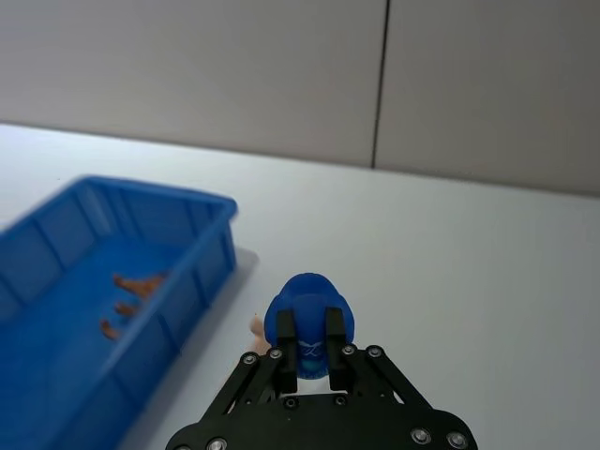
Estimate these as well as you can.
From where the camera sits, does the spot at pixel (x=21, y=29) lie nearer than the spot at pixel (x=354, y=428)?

no

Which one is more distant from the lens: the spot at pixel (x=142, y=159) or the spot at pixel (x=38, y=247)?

the spot at pixel (x=142, y=159)

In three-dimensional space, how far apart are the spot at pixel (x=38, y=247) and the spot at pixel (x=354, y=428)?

33.8 cm

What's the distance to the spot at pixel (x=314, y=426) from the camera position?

10.4 cm

